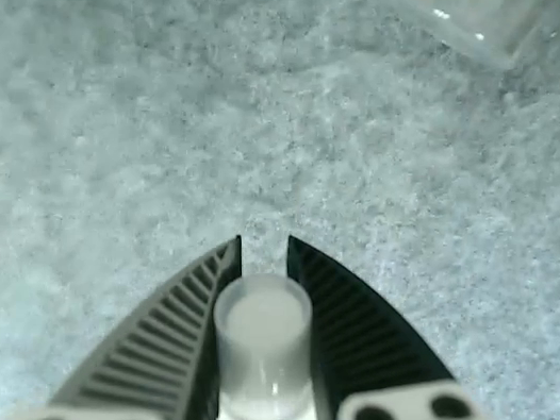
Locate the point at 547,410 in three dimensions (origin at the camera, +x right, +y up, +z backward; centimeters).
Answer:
(13.9, -10.4, -24.6)

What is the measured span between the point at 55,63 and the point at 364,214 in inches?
4.49

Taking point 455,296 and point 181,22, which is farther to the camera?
point 455,296

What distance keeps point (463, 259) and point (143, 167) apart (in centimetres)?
13.1

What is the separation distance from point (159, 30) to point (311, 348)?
10.1cm

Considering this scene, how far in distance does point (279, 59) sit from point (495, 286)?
134 millimetres

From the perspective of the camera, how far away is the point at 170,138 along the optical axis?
6.26 inches

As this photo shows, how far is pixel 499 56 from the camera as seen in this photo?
15.8cm

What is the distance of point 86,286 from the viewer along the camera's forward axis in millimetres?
183

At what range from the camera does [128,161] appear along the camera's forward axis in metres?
0.161

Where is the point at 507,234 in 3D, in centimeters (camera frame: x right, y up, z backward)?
(9.2, -1.0, -19.3)

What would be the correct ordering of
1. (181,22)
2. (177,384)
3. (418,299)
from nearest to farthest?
(177,384) → (181,22) → (418,299)

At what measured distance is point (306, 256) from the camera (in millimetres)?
121

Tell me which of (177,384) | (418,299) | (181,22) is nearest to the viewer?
(177,384)

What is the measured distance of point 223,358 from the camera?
3.91 inches

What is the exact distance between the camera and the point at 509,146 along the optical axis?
0.175m

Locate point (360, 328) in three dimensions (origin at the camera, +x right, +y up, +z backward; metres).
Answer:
(0.016, -0.024, -0.097)

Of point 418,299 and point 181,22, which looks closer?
point 181,22

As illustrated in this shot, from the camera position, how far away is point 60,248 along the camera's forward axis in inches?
6.85

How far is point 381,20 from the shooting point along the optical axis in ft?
0.485

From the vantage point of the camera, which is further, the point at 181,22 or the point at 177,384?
the point at 181,22

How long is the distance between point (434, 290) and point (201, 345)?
0.134 meters

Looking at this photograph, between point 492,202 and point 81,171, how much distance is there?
0.150m
